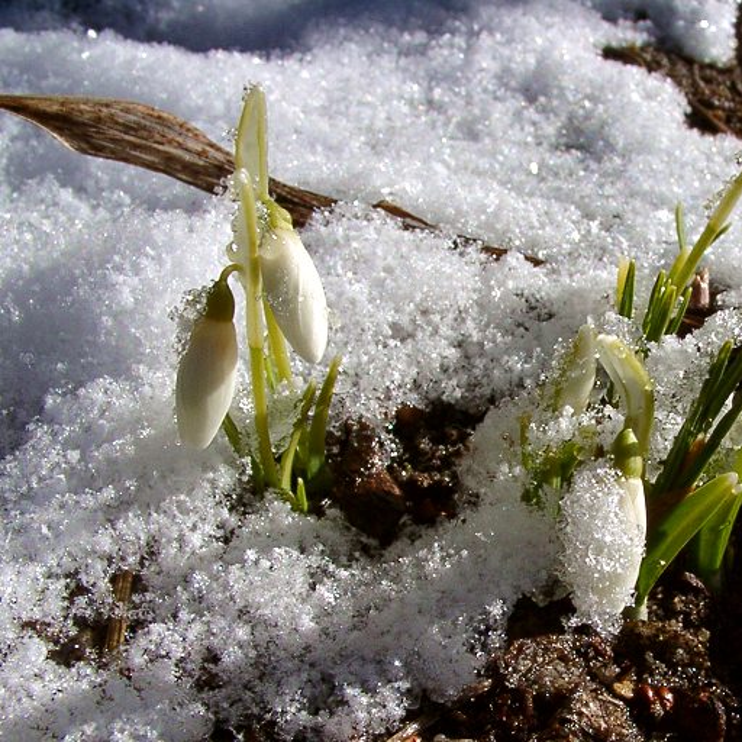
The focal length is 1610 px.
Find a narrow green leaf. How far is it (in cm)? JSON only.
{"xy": [681, 529], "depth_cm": 24.7}
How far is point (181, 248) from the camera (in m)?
0.305
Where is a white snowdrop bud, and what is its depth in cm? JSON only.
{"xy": [207, 371], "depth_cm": 23.5}
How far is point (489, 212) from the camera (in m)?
0.333
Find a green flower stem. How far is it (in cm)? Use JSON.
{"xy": [257, 329], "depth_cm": 25.1}
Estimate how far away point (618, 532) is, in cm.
23.6
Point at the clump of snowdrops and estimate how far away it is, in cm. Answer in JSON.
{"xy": [720, 405], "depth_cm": 26.1}
